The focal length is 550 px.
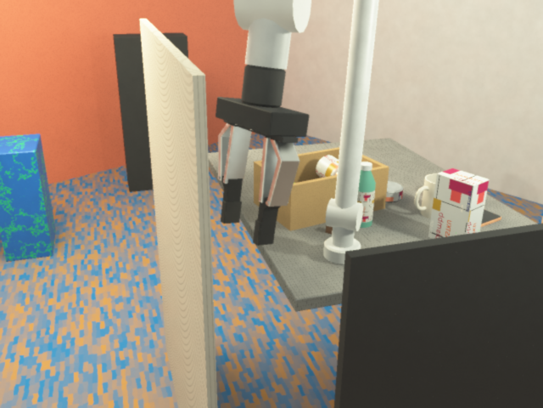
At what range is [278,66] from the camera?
2.004ft

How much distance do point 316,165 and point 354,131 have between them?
0.441 metres

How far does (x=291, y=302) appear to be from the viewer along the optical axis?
1.119 m

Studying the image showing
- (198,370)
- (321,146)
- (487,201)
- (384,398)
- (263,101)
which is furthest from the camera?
(321,146)

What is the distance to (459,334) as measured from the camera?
0.907 metres

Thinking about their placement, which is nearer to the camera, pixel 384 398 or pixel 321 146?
pixel 384 398

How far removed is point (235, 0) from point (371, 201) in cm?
85.1

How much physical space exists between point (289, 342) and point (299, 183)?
109.3 cm

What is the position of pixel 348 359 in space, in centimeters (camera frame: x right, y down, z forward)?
(11.9, 24.2, 85.6)

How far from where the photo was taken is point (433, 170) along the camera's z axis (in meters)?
1.788

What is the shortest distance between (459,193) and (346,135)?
311 millimetres

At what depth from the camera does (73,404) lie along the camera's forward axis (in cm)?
191.8

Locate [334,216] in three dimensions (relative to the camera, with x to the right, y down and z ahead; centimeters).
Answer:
(13.6, 2.6, 118.7)

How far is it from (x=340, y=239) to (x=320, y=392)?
0.980 m

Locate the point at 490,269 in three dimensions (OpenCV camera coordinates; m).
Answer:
(0.346, 0.103, 0.871)

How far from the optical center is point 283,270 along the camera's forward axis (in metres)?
1.192

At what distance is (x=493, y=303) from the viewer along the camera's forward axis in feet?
2.961

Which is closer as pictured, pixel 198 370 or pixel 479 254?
pixel 479 254

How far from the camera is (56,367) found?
2089 mm

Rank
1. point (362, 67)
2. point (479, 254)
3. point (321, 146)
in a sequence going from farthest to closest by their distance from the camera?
point (321, 146), point (362, 67), point (479, 254)

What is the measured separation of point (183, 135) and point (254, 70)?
1.438 ft

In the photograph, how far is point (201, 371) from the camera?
1.152m

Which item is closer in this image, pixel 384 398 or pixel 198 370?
pixel 384 398
